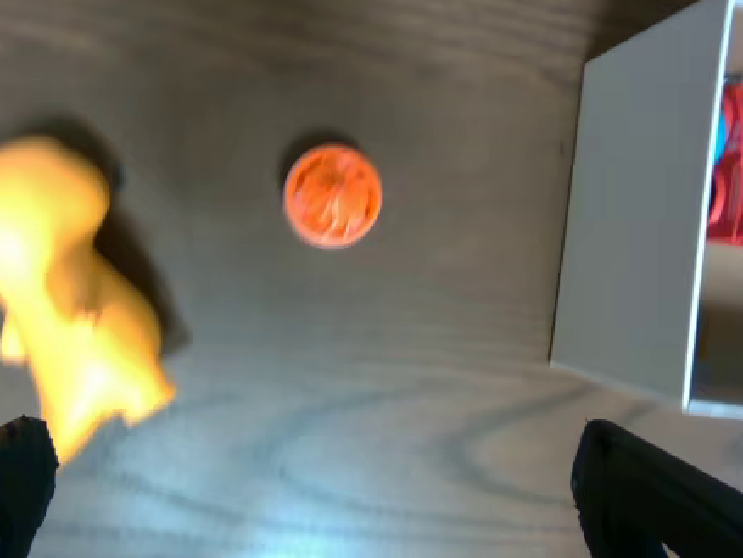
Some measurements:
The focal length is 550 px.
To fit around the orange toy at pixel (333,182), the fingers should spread 53mm.
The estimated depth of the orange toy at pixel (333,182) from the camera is 289mm.
